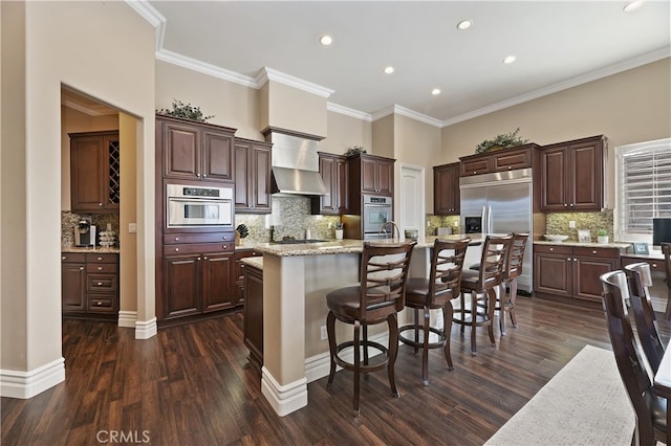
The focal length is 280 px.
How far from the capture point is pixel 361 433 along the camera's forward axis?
67.1 inches

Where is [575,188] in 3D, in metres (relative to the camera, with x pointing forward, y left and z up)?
(4.56, -3.87, 0.55)

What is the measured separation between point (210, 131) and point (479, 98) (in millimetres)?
5049

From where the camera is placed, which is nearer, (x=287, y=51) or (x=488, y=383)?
(x=488, y=383)

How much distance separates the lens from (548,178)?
4.84 metres

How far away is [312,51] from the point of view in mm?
4031

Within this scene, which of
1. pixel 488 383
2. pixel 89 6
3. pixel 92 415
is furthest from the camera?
pixel 89 6

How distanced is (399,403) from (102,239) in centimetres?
435

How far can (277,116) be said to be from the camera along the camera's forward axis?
15.3 ft

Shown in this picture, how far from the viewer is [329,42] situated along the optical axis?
382 centimetres

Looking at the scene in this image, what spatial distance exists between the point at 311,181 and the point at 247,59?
2.07 metres

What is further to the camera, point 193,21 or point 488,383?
point 193,21

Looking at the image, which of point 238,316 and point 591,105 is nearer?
point 238,316

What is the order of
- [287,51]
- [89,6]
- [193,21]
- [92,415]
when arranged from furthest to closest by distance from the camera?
[287,51] → [193,21] → [89,6] → [92,415]

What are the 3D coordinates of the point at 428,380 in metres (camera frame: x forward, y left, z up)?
(2.25, -0.74, -1.26)

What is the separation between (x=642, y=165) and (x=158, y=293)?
6.94 metres

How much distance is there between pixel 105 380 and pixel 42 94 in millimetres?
2336

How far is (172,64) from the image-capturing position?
13.4 ft

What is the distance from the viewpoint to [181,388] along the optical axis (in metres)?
2.17

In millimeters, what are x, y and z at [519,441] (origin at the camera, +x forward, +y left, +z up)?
(1637, -1068, -1269)

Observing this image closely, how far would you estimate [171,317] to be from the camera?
11.2ft

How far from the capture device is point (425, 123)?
6.65 meters

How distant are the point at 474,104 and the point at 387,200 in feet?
8.83
